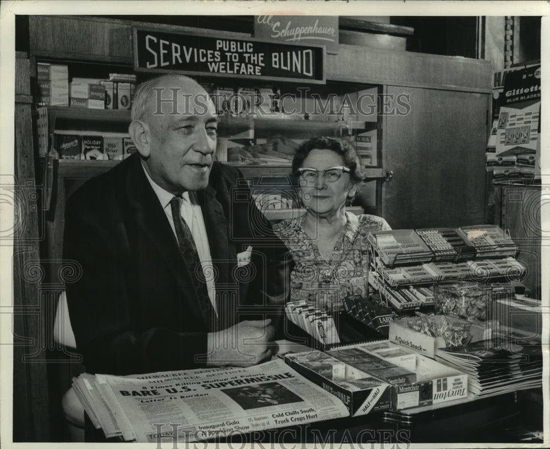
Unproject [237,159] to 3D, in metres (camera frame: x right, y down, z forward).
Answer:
(-0.18, -0.31, 2.41)

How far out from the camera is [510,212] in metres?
2.63

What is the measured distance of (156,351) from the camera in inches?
92.3

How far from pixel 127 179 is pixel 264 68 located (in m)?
0.83

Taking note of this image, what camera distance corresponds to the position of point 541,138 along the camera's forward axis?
2.56m

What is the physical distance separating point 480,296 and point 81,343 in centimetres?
197

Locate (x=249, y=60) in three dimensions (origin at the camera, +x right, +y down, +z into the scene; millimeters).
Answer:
(-119, -778, 2410)

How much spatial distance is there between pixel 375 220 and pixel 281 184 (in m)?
0.54

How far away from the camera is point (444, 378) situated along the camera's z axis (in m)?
2.13

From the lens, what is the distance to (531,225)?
8.46 feet

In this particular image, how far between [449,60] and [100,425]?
92.4 inches

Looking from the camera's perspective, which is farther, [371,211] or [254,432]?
[371,211]

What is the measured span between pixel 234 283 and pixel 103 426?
86 cm

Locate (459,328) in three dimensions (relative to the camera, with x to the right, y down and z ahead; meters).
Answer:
(0.87, 0.49, 2.40)

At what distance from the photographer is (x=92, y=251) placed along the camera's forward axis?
2332 millimetres

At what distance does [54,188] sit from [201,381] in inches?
43.0

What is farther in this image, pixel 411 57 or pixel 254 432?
pixel 411 57

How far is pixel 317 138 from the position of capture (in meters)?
2.47

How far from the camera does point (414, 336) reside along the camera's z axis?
239 cm

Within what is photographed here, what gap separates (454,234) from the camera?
267 cm
